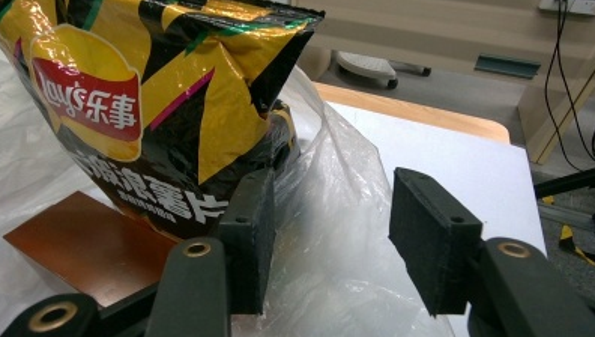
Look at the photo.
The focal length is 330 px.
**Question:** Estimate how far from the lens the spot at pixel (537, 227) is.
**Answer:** The spot at pixel (537, 227) sits 28.6 centimeters from the camera.

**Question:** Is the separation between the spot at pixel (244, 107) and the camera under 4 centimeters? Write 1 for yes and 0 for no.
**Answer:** 0

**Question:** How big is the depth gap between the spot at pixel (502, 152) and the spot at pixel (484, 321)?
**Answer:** The depth of the spot at pixel (502, 152) minus the depth of the spot at pixel (484, 321) comes out to 30.8 centimeters.

